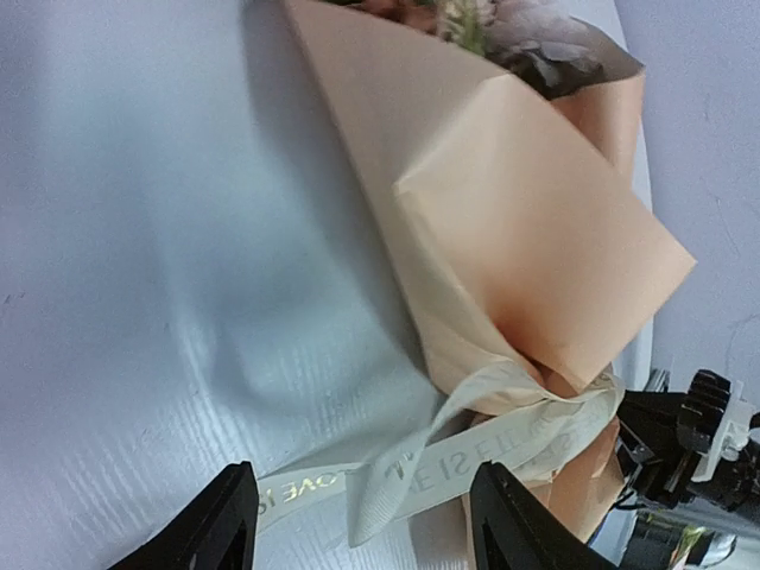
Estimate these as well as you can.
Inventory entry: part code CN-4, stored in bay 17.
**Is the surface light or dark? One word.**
Light

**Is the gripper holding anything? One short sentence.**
The gripper is open and doesn't appear to be holding anything.

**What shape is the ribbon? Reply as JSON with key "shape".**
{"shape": "long flat strip"}

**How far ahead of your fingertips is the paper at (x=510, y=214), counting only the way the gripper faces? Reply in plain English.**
Around 6.2 cm forward.

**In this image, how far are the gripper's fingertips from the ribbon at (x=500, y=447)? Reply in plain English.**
The fingertips are 10.5 cm from the ribbon at (x=500, y=447).

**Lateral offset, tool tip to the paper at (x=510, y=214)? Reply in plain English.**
Maybe 4.6 cm to the right.

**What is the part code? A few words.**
Part code CN-4

